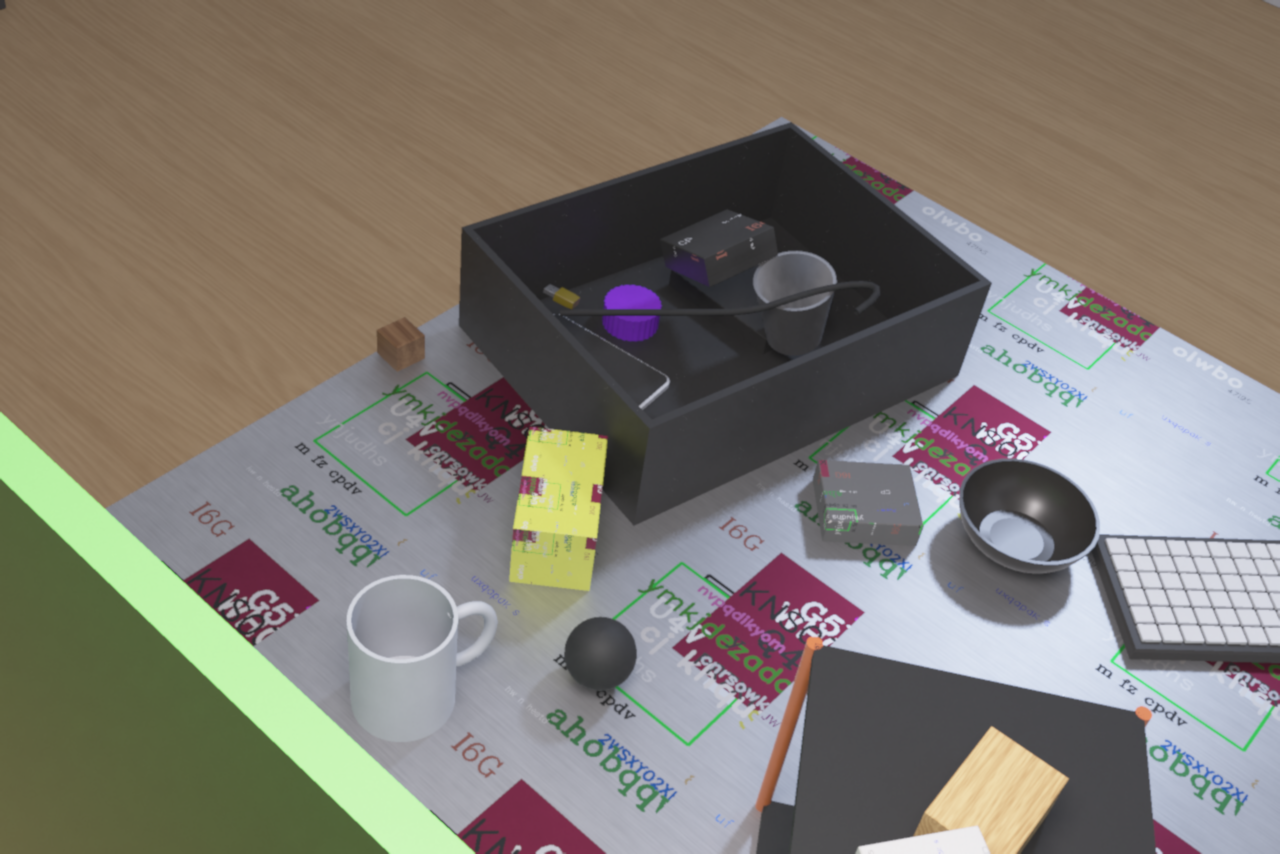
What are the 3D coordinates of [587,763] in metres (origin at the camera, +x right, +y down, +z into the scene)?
(-0.039, 0.252, 1.083)

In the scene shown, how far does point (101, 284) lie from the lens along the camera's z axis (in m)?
2.762

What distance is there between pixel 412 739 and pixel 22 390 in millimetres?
1752

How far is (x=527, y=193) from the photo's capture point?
3120 millimetres

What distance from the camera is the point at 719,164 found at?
4.872 ft

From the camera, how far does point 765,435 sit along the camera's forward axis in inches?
50.88

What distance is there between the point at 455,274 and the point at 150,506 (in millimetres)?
1728

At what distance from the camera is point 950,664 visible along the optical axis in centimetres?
118.8

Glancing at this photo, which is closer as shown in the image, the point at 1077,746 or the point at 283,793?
the point at 283,793

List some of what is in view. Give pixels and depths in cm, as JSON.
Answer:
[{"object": "mug", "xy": [408, 633], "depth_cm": 110.9}, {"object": "box", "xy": [558, 509], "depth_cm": 116.8}]

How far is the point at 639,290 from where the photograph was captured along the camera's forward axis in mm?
1442

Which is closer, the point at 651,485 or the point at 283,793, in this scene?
the point at 283,793

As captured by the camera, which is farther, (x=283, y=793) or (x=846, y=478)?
(x=846, y=478)

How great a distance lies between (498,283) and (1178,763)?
2.301 ft

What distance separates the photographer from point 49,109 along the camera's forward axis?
314.4cm

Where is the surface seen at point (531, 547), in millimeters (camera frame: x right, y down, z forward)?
(-87, 97, 1165)

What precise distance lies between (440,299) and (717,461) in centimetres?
165.9

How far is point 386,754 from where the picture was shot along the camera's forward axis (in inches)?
42.13
